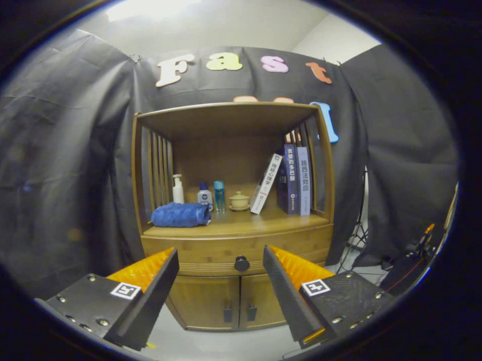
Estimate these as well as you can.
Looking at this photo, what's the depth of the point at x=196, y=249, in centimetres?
37.1 centimetres
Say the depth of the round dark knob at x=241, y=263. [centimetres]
34.6 centimetres
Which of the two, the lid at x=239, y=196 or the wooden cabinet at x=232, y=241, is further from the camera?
the lid
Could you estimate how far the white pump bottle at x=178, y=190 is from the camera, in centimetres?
61.8 centimetres
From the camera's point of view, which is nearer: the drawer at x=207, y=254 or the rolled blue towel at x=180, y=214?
the drawer
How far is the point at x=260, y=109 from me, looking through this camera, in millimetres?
439 millimetres
